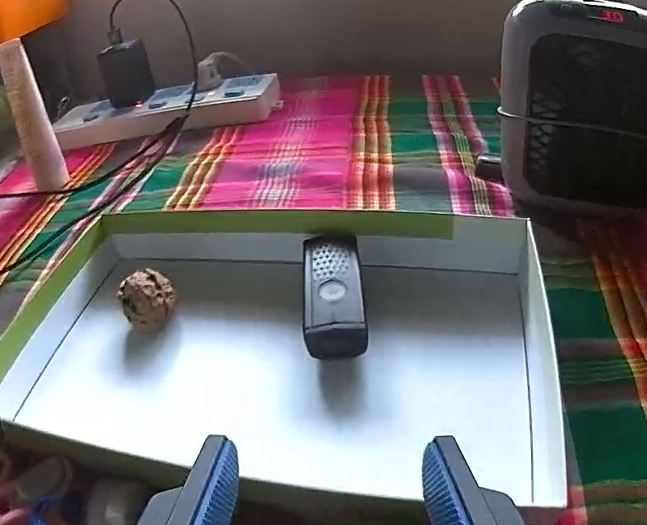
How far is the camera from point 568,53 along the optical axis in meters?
0.23

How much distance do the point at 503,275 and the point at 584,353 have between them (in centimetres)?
6.0

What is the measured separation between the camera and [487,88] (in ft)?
1.58

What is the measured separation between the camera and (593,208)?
10.67 inches

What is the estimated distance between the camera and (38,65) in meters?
0.57

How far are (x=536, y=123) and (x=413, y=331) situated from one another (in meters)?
0.14

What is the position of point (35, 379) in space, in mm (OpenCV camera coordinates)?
(-150, 57, 223)

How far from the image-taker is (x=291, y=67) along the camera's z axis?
610 mm

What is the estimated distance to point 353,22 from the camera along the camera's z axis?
565 millimetres

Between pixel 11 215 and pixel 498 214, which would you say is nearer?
pixel 498 214

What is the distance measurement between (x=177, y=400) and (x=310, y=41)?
51.0 cm

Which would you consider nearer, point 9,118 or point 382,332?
point 382,332

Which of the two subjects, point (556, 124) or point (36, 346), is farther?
point (556, 124)

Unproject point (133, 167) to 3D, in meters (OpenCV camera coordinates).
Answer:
(-0.168, -0.088, 0.418)

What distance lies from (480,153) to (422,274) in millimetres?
159

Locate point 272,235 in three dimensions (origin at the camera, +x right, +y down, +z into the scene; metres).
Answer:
(-0.027, -0.015, 0.266)

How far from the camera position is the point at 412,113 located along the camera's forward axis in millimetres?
436

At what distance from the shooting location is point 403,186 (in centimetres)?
32.6

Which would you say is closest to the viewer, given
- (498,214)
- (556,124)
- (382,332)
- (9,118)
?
(382,332)

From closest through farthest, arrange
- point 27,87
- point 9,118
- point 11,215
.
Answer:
point 27,87
point 11,215
point 9,118

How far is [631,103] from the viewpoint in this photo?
227mm

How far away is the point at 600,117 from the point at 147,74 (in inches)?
17.15

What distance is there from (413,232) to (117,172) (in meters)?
0.29
